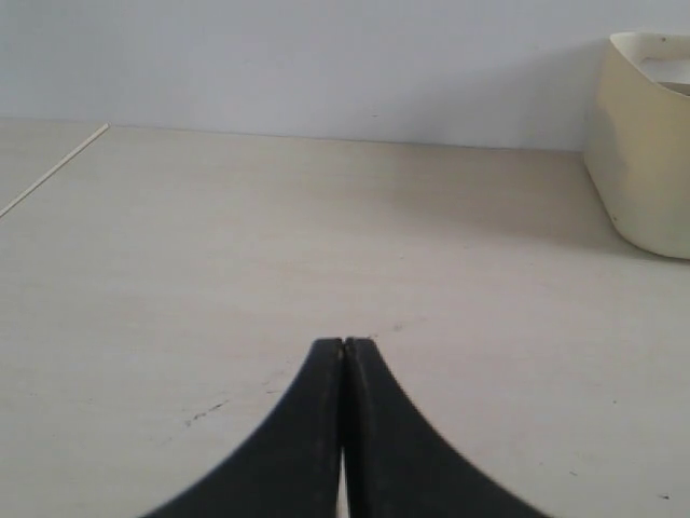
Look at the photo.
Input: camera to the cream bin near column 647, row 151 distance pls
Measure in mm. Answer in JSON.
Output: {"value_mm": 457}
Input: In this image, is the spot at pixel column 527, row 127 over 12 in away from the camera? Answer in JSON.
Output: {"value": true}
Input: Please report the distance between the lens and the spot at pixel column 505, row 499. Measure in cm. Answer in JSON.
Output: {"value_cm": 6.2}
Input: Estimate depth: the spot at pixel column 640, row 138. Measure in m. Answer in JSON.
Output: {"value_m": 0.467}
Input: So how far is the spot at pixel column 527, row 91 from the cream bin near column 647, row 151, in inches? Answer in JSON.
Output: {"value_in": 8.2}
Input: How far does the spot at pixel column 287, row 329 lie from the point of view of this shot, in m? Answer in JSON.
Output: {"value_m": 0.397}
